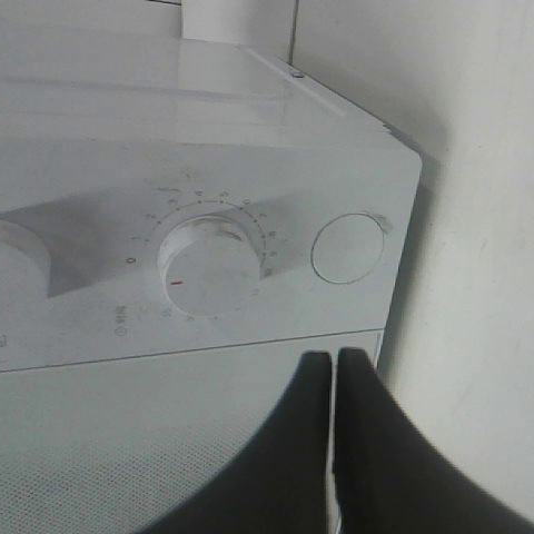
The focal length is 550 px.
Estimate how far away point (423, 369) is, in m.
0.278
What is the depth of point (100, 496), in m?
0.262
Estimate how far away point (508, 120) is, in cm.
21.7
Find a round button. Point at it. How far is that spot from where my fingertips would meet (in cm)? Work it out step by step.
Where the fingertips would meet: pixel (330, 390), depth ≈ 12.0 cm
Round button: pixel (348, 248), depth ≈ 24.8 cm
Forward = object depth - fingertip depth = 24.8 - 12.0 = 12.8 cm
Right of the fingertips ≈ 0.9 cm
Down from the fingertips ≈ -3.0 cm
Total distance = √(forward² + right² + down²) = √(12.8² + 0.9² + (-3.0)²) = 13.2 cm
